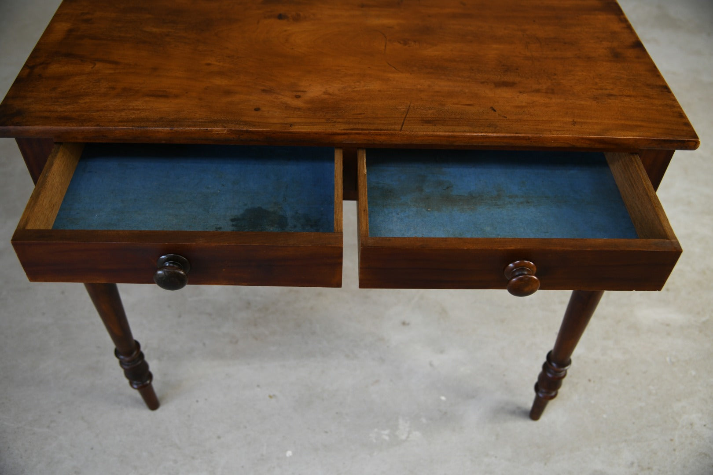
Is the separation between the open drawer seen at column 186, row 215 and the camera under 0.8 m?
Nope
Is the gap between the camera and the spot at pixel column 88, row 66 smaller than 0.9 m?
Nope
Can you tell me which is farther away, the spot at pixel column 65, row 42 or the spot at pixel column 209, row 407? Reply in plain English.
Of the spot at pixel column 65, row 42 and the spot at pixel column 209, row 407, the one farther from the camera is the spot at pixel column 209, row 407.
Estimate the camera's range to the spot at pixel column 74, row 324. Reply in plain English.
The spot at pixel column 74, row 324 has a depth from the camera of 1.73 m.
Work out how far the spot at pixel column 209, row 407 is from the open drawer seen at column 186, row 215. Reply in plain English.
From the spot at pixel column 209, row 407 to the open drawer seen at column 186, row 215 it is 0.45 m.
